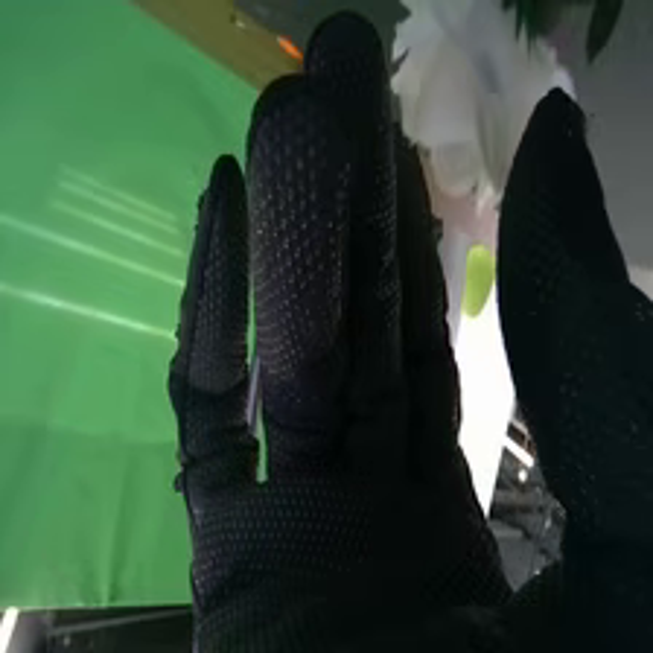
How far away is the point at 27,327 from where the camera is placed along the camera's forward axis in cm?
97.0

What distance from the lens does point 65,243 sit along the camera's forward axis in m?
0.975

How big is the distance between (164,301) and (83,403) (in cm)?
31.3

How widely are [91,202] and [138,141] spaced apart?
0.172 m

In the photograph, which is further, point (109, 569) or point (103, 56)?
point (109, 569)

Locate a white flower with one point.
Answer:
[453,103]

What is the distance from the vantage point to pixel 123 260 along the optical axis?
1.052 m

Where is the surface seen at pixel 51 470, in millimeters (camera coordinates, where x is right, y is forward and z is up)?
(-909, 1064, -268)

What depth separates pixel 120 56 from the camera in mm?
961

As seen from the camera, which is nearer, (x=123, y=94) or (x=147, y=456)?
(x=123, y=94)

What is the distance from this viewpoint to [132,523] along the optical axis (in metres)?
1.200

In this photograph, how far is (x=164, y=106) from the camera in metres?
1.026

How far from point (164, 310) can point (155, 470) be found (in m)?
0.348

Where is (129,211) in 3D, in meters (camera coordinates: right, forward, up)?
(-0.634, 1.036, 0.202)

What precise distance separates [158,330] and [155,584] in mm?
576

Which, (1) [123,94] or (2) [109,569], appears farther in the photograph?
(2) [109,569]

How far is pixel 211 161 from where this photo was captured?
1.103 m

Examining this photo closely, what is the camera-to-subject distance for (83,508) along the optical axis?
112.2cm
